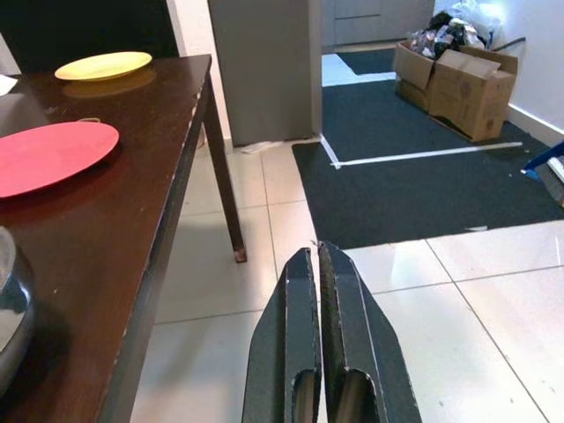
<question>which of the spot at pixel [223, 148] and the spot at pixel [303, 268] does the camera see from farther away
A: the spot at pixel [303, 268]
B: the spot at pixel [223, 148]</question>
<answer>B</answer>
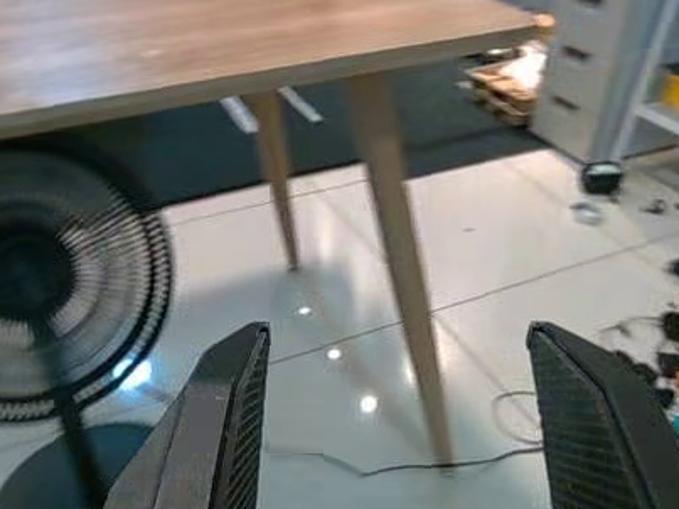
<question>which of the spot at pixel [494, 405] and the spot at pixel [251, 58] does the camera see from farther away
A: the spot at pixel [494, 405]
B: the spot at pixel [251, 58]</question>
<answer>A</answer>
